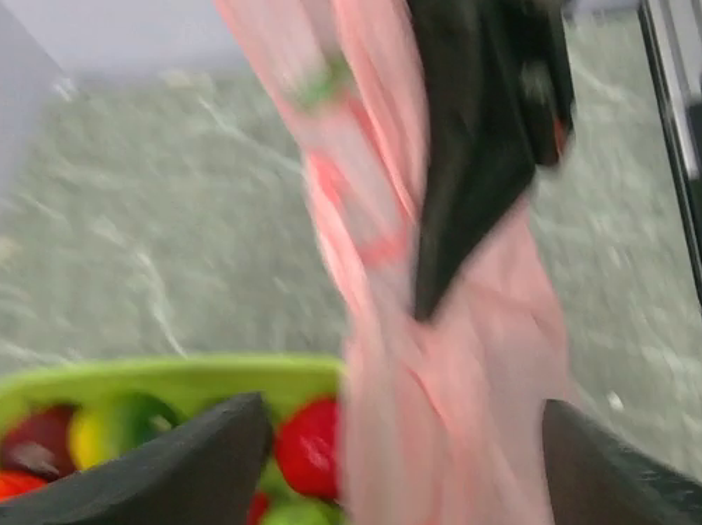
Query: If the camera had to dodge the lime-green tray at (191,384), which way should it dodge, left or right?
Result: Right.
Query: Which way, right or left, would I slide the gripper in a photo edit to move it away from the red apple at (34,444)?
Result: Right.
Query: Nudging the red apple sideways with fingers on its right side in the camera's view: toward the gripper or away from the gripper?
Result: Away from the gripper.
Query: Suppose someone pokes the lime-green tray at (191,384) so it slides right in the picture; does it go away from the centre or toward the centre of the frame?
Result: Toward the centre.
